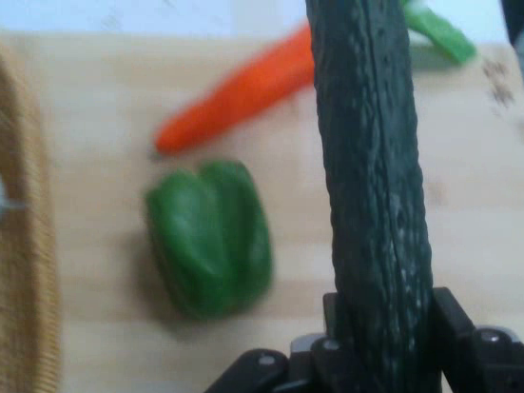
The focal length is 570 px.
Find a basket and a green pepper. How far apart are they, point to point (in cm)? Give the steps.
Basket: pixel (18, 289), depth ≈ 34.0 cm
Green pepper: pixel (208, 228), depth ≈ 31.8 cm
Offset across the image ≈ 11.9 cm
Depth offset = 34.0 − 31.8 = 2.2 cm
Total distance = √(offset across the image² + depth offset²) = √(11.9² + 2.2²) = 12.1 cm
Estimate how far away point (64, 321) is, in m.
0.346
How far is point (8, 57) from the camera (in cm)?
33.0
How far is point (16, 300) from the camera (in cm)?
33.9
